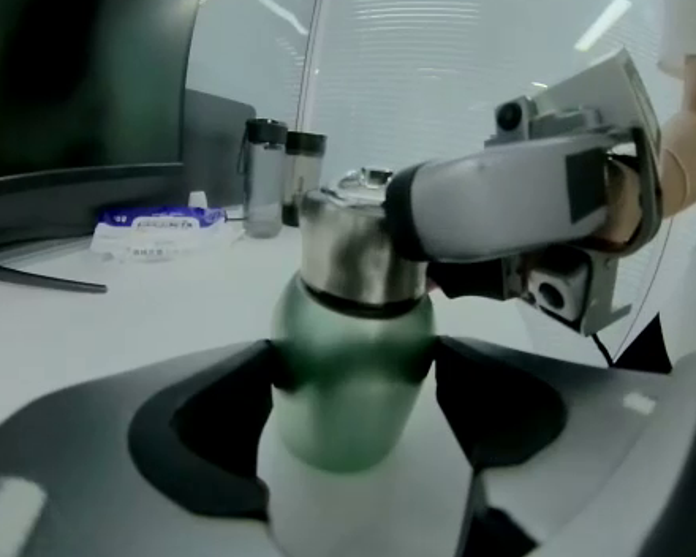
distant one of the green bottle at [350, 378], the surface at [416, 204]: the green bottle at [350, 378]
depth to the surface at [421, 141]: 0.541m
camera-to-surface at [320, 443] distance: 0.115m
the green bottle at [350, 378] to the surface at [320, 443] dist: 0.053m
